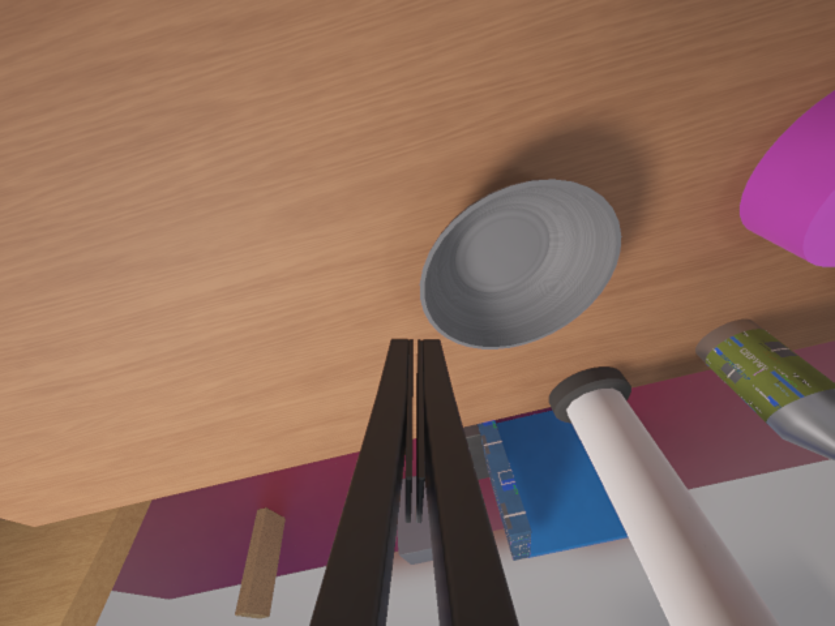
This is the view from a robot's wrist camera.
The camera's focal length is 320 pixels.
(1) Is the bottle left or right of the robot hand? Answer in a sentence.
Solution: That's right.
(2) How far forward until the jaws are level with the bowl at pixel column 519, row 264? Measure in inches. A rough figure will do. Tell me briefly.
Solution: Approximately 6 inches.
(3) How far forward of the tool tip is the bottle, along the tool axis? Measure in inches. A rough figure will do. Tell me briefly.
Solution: About 5 inches.
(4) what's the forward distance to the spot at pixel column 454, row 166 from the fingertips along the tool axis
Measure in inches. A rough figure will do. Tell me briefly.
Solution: Close to 6 inches.
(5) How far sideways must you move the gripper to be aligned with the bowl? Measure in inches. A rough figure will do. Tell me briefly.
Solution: Roughly 3 inches to the right for the bowl.
